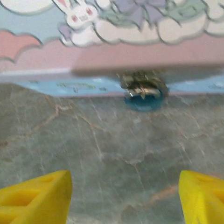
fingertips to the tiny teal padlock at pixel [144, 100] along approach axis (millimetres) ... 34
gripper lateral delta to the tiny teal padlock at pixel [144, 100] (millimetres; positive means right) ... 11
